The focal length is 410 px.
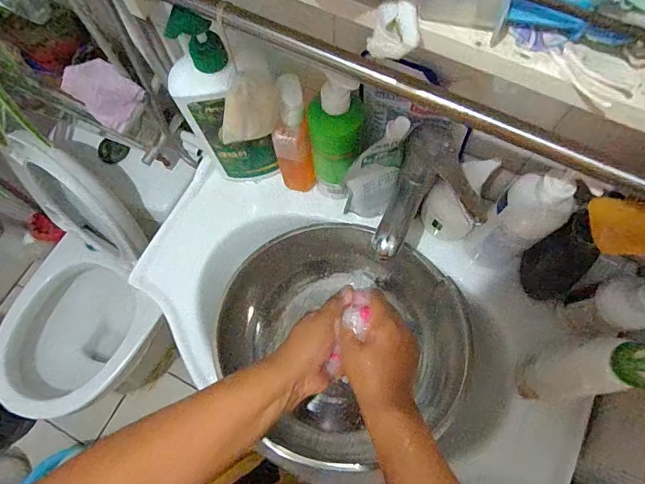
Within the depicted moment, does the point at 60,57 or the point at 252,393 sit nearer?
the point at 252,393

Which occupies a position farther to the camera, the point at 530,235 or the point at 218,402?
the point at 530,235

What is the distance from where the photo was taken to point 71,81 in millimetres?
662

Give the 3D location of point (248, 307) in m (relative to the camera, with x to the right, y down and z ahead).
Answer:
(-0.096, 0.086, 0.534)

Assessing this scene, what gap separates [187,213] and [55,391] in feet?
2.68

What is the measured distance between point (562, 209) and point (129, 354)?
981 mm

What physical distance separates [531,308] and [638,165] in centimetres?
22.1

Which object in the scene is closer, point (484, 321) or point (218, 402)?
point (218, 402)

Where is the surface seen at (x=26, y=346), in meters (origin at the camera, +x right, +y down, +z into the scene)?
(-0.777, 0.273, 1.084)

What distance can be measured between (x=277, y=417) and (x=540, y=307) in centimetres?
35.4

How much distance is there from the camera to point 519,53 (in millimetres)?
229

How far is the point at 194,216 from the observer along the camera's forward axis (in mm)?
615

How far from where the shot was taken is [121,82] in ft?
2.11

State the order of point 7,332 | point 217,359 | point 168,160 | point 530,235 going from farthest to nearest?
1. point 7,332
2. point 168,160
3. point 217,359
4. point 530,235

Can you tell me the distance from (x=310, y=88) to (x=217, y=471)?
0.39m

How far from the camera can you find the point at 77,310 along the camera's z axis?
3.832 feet

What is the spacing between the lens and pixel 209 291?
23.25 inches

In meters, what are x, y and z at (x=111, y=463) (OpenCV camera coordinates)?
(-0.163, 0.171, 0.318)

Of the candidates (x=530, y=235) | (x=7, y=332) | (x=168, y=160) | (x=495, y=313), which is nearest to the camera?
(x=530, y=235)

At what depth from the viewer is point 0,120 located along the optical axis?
73.1cm

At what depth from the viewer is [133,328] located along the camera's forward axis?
3.379 feet

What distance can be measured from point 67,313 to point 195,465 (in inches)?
39.93

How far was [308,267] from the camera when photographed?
60.0cm
